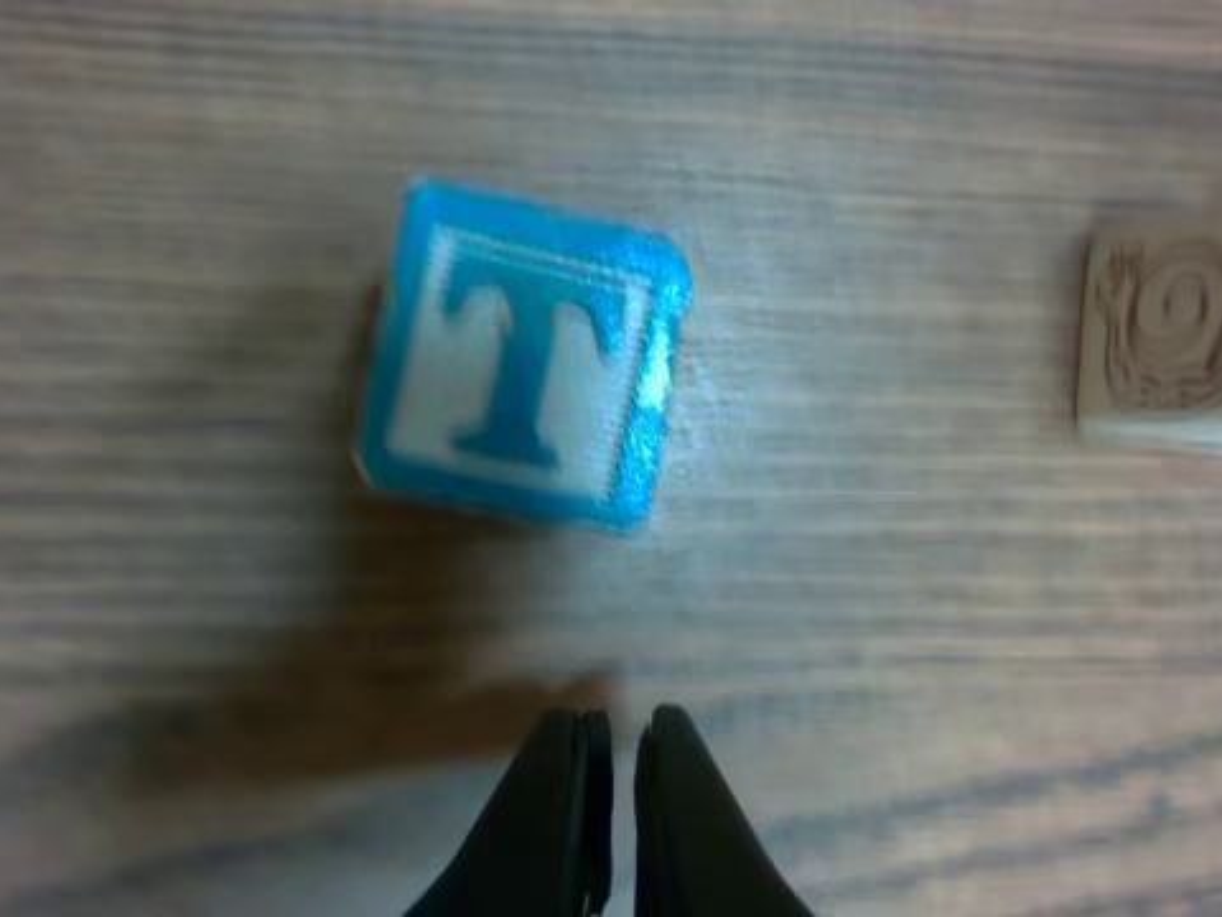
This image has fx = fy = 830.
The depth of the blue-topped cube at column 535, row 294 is 8.2 centimeters.
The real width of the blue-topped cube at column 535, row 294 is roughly 2.9 centimeters.
